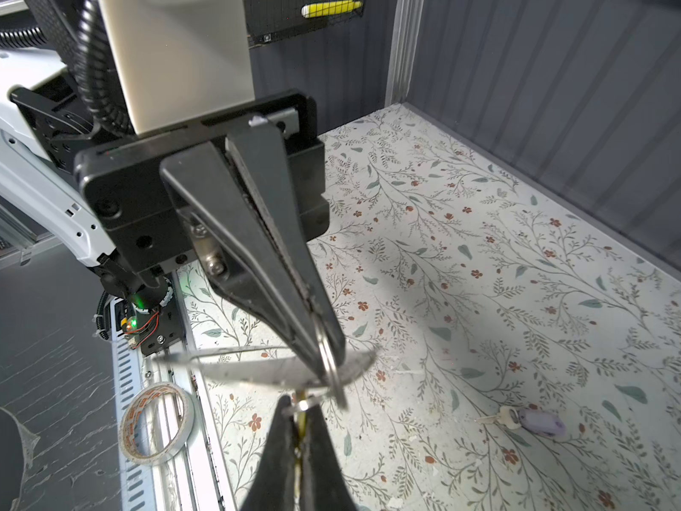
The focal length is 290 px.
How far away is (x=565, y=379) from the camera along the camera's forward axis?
428 millimetres

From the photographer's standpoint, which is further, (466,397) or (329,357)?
(466,397)

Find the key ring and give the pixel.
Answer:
(540, 422)

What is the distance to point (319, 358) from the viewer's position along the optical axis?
7.6cm

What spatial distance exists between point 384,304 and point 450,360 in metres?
0.12

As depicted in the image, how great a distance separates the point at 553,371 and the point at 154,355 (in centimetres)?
58.4

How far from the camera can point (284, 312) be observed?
0.255 feet

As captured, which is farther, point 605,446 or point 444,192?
point 444,192

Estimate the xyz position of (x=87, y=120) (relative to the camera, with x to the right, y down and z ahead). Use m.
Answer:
(-0.171, -0.085, 0.170)

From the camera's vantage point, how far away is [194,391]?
403 mm

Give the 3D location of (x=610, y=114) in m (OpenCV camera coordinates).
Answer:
(0.435, -0.215, 0.531)

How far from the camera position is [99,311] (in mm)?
460

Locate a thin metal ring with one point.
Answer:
(333, 367)

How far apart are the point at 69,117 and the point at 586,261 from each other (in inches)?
27.43

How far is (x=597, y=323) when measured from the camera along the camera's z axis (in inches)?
18.66

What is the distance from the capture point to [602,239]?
0.56 meters

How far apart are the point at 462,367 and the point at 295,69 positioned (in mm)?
681

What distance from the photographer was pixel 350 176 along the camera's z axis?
0.67 m

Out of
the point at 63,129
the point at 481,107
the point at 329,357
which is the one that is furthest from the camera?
the point at 481,107
